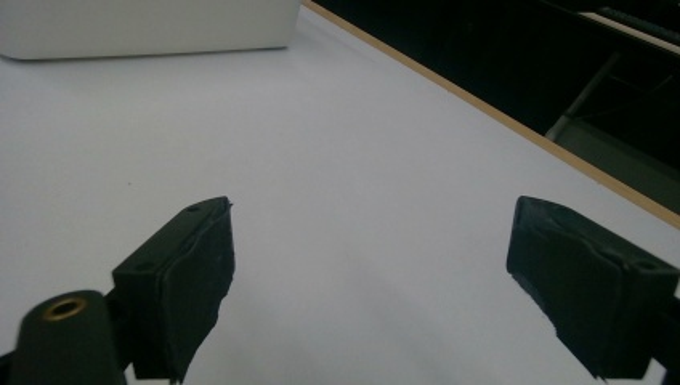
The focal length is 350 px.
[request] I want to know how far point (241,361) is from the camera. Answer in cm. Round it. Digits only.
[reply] 15
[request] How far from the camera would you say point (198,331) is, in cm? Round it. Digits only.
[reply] 7
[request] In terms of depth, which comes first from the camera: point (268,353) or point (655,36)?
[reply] point (268,353)
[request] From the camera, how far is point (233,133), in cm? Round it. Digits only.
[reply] 26
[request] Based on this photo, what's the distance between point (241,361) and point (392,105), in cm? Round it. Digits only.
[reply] 30
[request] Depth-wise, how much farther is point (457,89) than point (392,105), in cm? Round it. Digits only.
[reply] 15
